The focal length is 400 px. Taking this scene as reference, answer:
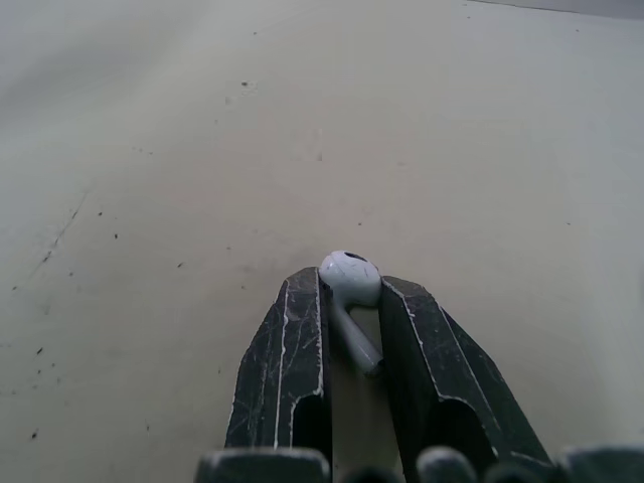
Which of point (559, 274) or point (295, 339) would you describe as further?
point (559, 274)

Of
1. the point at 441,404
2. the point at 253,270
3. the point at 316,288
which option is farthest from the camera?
the point at 253,270

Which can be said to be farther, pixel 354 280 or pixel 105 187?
pixel 105 187

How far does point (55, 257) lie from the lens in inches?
4.47

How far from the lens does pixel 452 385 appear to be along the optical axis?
6.1 cm

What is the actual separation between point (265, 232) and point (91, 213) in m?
0.056

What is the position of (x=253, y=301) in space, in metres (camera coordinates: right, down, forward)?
(-0.019, 0.016, 0.106)

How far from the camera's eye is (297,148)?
13.8 centimetres

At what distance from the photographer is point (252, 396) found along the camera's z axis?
6.0 centimetres

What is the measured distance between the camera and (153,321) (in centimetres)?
10.1

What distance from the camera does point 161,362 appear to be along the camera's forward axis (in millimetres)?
95

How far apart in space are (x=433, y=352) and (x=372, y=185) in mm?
75

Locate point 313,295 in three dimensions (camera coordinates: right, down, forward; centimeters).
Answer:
(-0.2, 1.1, 8.0)

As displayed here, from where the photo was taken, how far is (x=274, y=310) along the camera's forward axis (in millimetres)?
76

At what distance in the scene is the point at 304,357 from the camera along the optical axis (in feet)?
0.209

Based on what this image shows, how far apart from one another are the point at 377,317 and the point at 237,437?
0.155 feet

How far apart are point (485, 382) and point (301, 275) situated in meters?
0.044

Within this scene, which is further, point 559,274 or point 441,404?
point 559,274

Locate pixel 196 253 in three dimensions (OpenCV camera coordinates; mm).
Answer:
(-37, 3, 113)

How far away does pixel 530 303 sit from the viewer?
0.107 meters

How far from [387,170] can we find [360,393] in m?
0.075

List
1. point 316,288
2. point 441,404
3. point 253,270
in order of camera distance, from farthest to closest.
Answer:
point 253,270, point 316,288, point 441,404

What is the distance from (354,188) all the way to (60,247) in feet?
0.299
